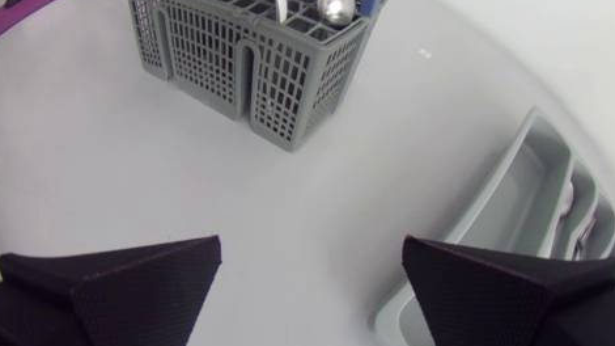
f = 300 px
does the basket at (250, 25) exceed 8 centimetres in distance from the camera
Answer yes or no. yes
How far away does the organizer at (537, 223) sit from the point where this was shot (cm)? ~24.3 centimetres
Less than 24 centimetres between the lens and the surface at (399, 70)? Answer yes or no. no
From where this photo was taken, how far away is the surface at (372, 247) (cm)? ~23.4 centimetres
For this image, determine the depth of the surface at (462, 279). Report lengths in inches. ~2.5 inches
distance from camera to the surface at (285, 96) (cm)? ~21.5 centimetres
